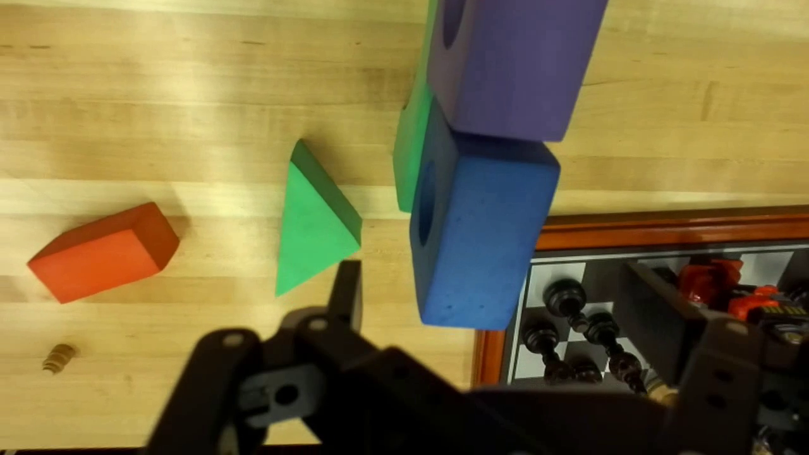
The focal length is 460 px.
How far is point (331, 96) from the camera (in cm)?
28.7
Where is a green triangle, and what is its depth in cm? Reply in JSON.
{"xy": [313, 234], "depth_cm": 29.1}
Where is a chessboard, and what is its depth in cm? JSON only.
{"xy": [663, 229], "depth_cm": 33.5}
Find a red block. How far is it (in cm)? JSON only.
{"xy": [100, 259], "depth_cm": 29.1}
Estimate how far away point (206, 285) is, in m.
0.354
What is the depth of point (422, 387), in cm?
8.6
